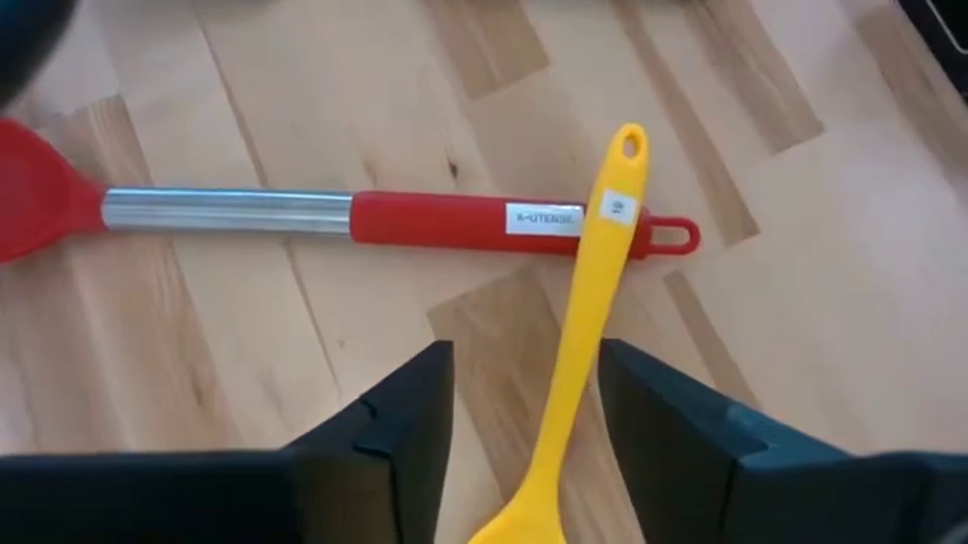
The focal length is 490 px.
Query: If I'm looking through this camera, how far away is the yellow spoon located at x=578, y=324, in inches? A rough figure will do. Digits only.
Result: 7
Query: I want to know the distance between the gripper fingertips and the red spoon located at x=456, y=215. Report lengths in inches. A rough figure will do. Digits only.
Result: 3
